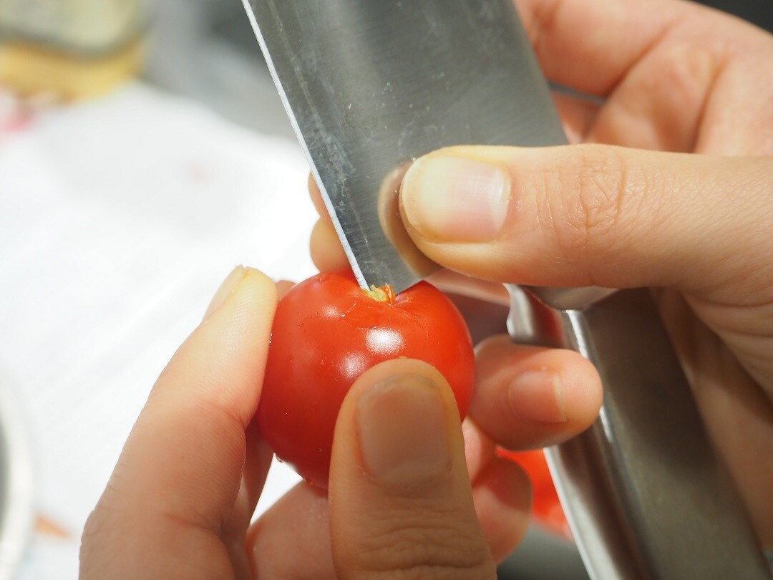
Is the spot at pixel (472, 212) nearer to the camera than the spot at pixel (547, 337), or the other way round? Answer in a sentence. Of the spot at pixel (547, 337) and the spot at pixel (472, 212), the lower depth value goes to the spot at pixel (472, 212).
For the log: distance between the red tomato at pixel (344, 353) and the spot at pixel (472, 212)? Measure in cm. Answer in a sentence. distance from the red tomato at pixel (344, 353) to the spot at pixel (472, 212) is roughly 3.2 centimeters
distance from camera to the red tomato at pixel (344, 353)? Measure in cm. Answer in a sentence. The distance from the camera to the red tomato at pixel (344, 353) comes out to 15.2 centimeters.
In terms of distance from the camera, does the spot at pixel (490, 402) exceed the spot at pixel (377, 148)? yes
